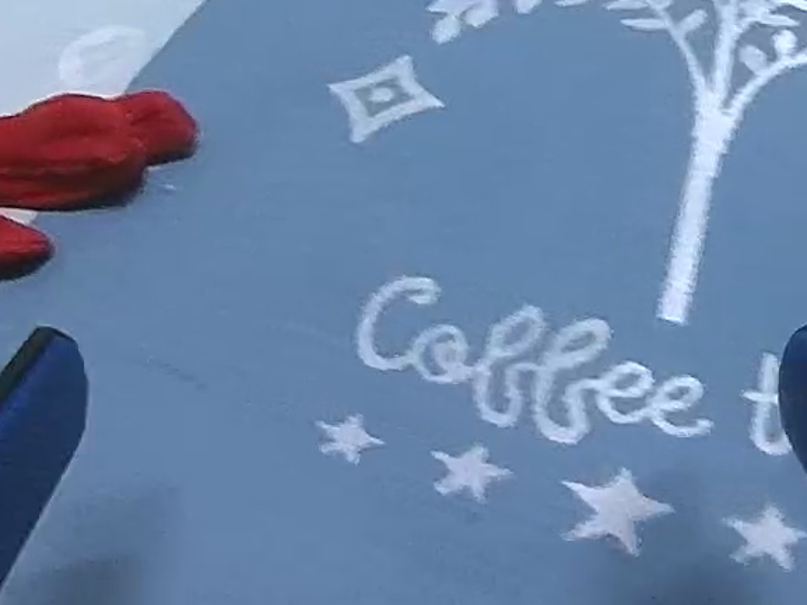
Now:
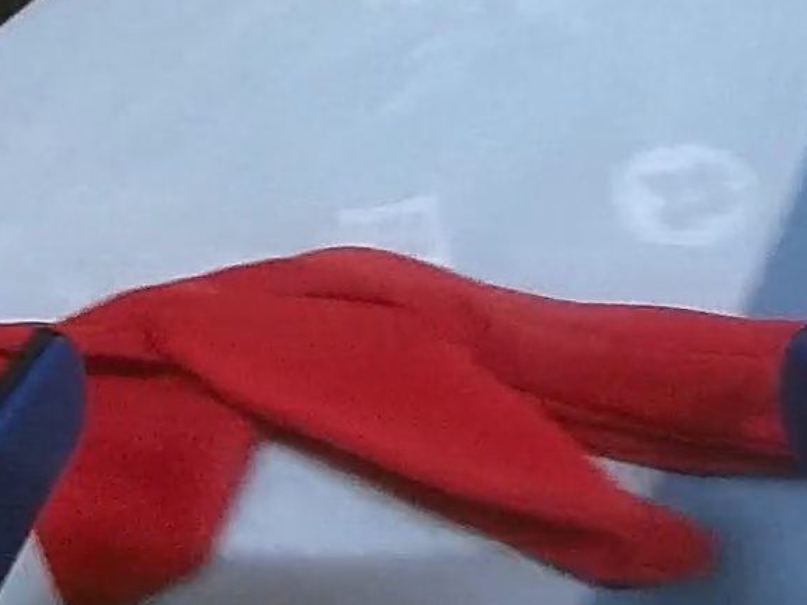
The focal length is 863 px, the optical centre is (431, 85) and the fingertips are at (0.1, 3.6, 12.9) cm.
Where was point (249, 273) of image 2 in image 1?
out of view
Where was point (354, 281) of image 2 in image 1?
out of view
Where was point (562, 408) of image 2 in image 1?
out of view
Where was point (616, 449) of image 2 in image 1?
[14, 195]
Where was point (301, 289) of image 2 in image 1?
out of view
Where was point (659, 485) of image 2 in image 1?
[34, 217]
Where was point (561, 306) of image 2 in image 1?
out of view
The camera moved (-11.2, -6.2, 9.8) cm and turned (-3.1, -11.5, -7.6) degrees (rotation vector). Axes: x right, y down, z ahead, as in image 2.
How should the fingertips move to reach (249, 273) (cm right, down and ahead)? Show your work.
Match in image 1: out of view, so can't triangulate
Depth by eye ≈ 17.1 cm
Right of the camera = (x - centre x) · depth / focal length = (249 - 431) · 17.1 / 863 = -3.6 cm
Down from the camera = (y - centre y) · depth / focal length = (273 - 85) · 17.1 / 863 = 3.7 cm
Offset = (right, down, depth) - fingertips = (-3.6, 3.7, 17.1) - (0.1, 3.6, 12.9) = (-3.7, 0.1, 4.2) cm
Between the fingers? no
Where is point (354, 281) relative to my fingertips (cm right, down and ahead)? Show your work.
Match in image 1: out of view, so can't triangulate
Depth by eye ≈ 16.5 cm
Right of the camera = (x - centre x) · depth / focal length = (354 - 431) · 16.5 / 863 = -1.5 cm
Down from the camera = (y - centre y) · depth / focal length = (281 - 85) · 16.5 / 863 = 3.7 cm
Offset = (right, down, depth) - fingertips = (-1.5, 3.7, 16.5) - (0.1, 3.6, 12.9) = (-1.6, 0.1, 3.6) cm
Between the fingers? no
